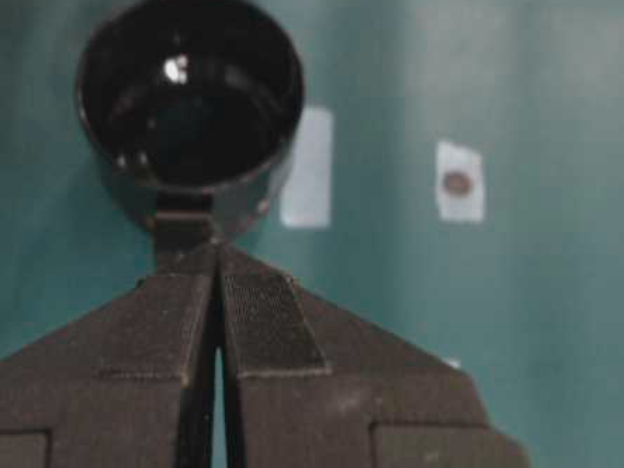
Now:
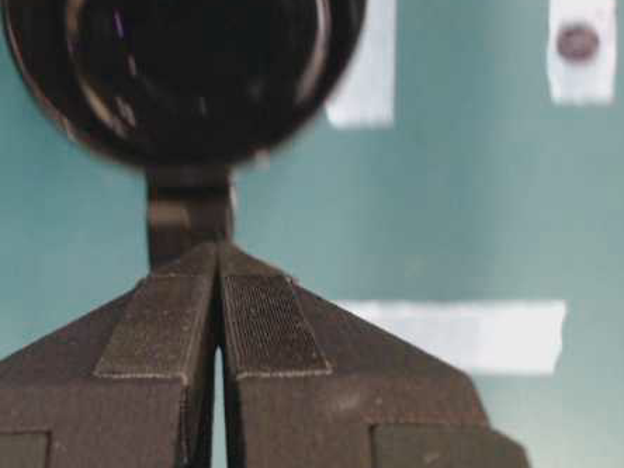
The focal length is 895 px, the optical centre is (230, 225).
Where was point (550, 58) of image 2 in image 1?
[438, 192]
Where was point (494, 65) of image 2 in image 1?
[400, 194]
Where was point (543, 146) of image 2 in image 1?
[436, 251]
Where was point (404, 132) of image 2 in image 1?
[337, 235]
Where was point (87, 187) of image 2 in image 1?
[105, 260]
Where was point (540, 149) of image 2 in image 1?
[434, 252]
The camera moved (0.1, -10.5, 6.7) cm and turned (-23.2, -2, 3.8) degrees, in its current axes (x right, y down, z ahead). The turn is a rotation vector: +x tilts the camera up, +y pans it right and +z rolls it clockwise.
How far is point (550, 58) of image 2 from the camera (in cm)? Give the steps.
In image 1: (438, 192)
Lens distortion: small
Corrected for the turn = (438, 192) rotated by (23.2, 2, -3.8) degrees = (480, -218)
Disparity in y = -218 - 58 = -276 px
Pixels from centre = -218 - 225 = -443 px
Depth = (focal length * move down - pixels from centre * move ahead) / disparity = (895 * (-10.5) - (-443) * 6.7) / (-276) = (-9397.5 - (-2968.1)) / (-276) = -6429.4 / (-276) = 23.3 cm
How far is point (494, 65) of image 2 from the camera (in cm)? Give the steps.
In image 1: (400, 194)
Lens distortion: small
Corrected for the turn = (400, 194) rotated by (23.2, 2, -3.8) degrees = (437, -212)
Disparity in y = -212 - 65 = -277 px
Pixels from centre = -212 - 225 = -437 px
Depth = (focal length * move down - pixels from centre * move ahead) / disparity = (895 * (-10.5) - (-437) * 6.7) / (-277) = (-9397.5 - (-2927.9)) / (-277) = -6469.6 / (-277) = 23.4 cm
